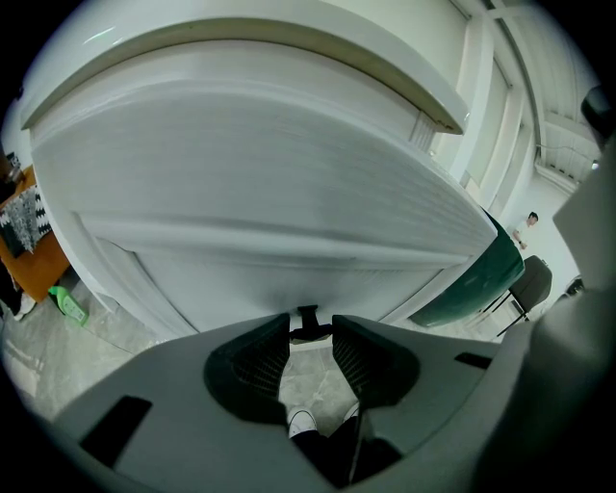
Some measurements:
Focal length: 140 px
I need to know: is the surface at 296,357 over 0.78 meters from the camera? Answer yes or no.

no

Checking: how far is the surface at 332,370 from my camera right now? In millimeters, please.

about 416 millimeters

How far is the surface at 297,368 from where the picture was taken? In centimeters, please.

about 40.5 centimeters

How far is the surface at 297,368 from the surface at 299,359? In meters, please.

about 0.031 meters

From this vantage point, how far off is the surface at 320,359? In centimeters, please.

about 44.2 centimeters

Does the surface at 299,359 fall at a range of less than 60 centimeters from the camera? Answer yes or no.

yes

